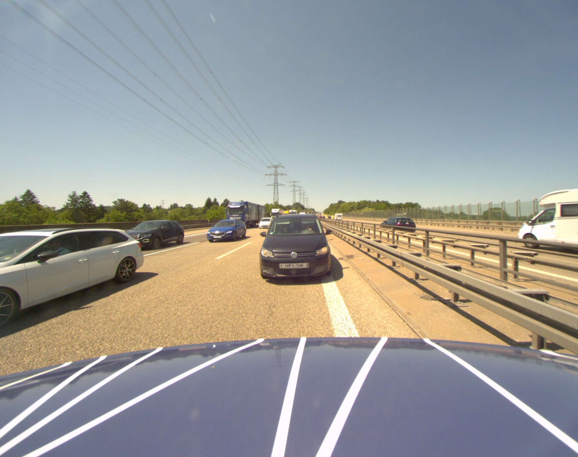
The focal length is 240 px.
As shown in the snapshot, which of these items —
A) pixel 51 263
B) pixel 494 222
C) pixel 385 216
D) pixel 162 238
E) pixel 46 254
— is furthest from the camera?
pixel 385 216

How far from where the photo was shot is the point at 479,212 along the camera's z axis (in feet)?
102

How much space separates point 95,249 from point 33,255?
1.25m

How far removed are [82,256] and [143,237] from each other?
7.94 metres

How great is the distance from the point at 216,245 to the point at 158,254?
12.7 feet

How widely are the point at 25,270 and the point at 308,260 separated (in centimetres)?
493

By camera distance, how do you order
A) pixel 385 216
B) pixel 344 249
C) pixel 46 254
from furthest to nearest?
1. pixel 385 216
2. pixel 344 249
3. pixel 46 254

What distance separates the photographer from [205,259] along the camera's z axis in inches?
397

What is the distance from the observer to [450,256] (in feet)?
29.8

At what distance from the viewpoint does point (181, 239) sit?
15.9 m

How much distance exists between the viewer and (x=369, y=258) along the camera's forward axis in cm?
845

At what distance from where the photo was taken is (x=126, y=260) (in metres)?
6.36

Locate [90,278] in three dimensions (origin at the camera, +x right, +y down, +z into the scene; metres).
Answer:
(-4.11, 1.03, 5.34)

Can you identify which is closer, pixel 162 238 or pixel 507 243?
pixel 162 238

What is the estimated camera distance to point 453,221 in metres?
36.9

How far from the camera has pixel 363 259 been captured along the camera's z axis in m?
8.17

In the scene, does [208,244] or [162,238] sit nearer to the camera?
[162,238]

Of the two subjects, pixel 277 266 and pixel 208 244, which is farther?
pixel 208 244

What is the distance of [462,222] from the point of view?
34.7m

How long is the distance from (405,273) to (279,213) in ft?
221

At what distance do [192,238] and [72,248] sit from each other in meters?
16.6

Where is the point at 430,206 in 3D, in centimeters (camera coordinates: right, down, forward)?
(2778, -430, 4495)

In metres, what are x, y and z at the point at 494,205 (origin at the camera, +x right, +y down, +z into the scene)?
(26.43, -2.95, 28.95)
